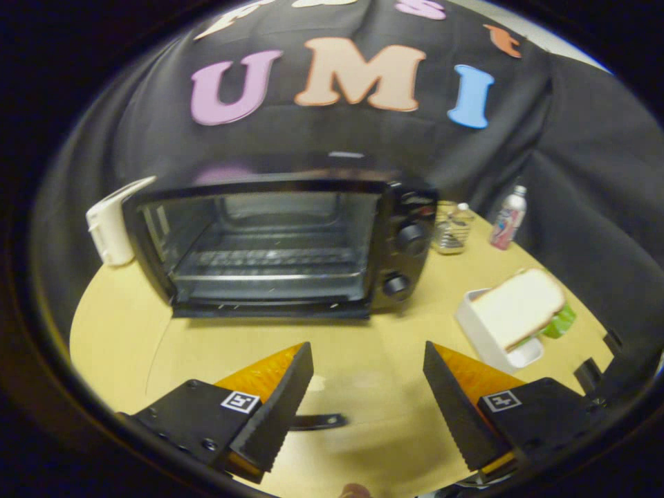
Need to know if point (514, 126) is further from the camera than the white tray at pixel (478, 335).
yes
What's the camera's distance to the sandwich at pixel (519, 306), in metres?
0.207 m
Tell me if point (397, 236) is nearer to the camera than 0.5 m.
yes
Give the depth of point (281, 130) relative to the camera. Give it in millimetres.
561 mm
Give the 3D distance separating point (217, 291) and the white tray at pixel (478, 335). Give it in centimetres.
33.8 cm
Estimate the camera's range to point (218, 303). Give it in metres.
0.244 m
